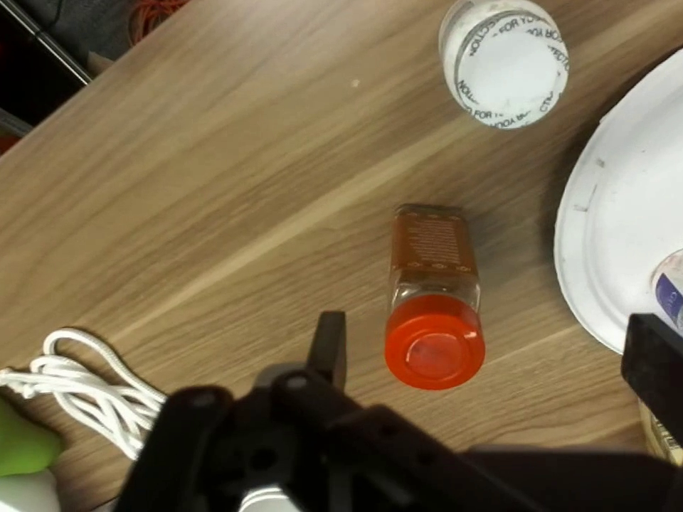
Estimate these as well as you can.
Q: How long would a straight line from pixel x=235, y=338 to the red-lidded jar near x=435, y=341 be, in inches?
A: 7.6 in
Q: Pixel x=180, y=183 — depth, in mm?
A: 314 mm
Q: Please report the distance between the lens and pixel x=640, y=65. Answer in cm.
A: 25.0 cm
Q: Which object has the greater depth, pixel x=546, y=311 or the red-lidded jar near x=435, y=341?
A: pixel x=546, y=311
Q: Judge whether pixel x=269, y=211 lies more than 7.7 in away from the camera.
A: yes
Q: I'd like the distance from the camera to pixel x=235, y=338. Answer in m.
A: 0.371 m
